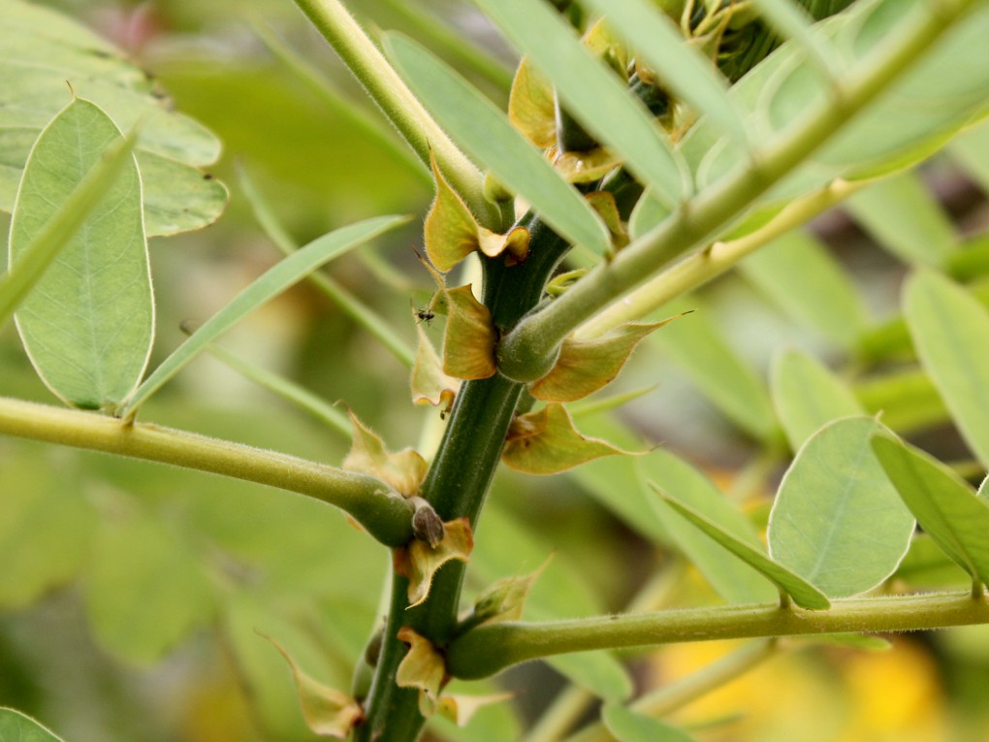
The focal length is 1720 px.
* **the green leaflet @ 87,269 depth from viewpoint:** 0.200 m
* **the green leaflet @ 87,269 tip-to-tip length:** 0.036 m
* **the green leaflet @ 87,269 width estimate:** 0.016 m
